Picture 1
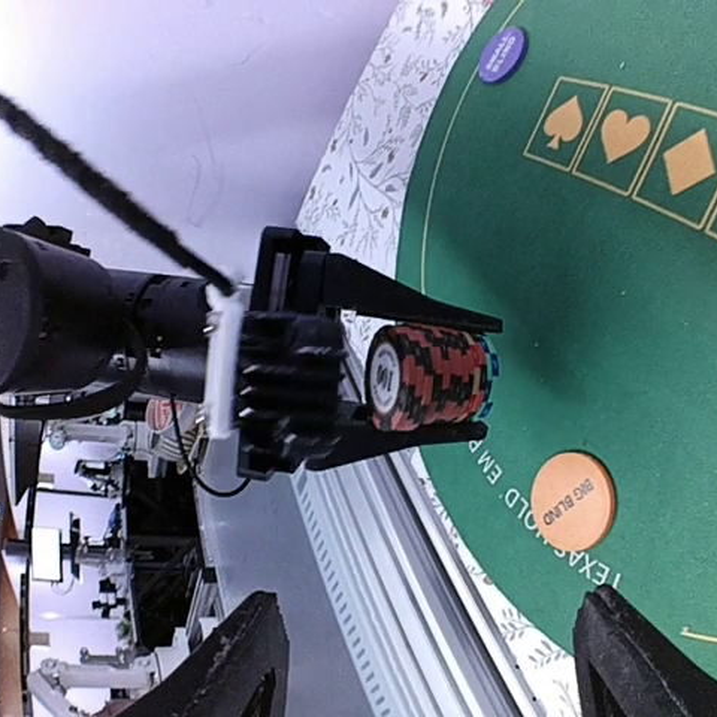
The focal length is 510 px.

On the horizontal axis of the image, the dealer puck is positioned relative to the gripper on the right.
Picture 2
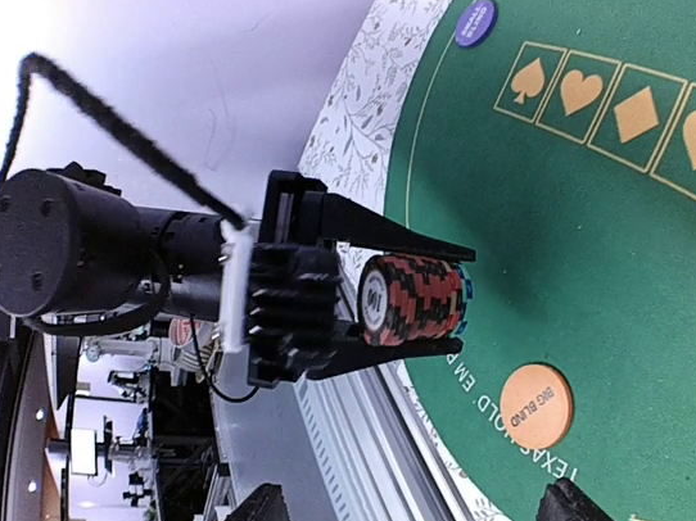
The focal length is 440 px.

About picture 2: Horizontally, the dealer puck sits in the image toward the right.
